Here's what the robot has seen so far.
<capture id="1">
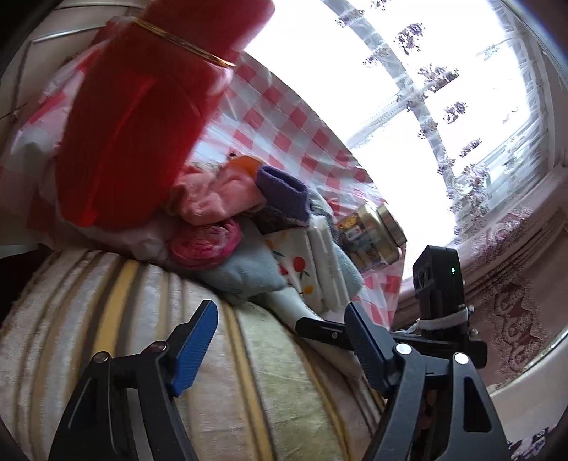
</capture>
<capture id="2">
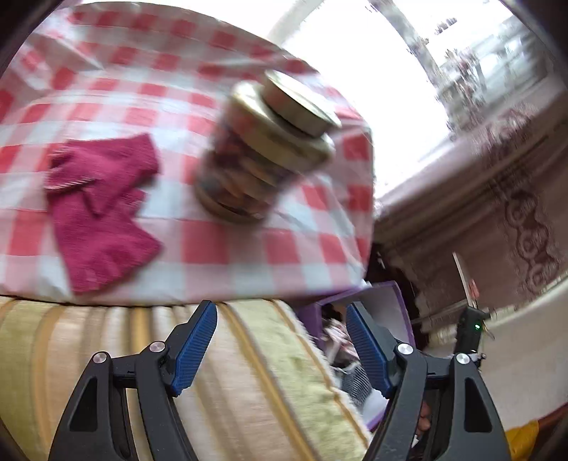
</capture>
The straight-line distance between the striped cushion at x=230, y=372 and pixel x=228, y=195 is 0.188 metres.
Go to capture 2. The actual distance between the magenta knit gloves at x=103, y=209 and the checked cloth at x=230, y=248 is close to 0.159 metres.
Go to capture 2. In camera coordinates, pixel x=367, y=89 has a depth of 0.641 metres.
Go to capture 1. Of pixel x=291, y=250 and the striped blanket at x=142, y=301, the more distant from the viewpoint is pixel x=291, y=250.
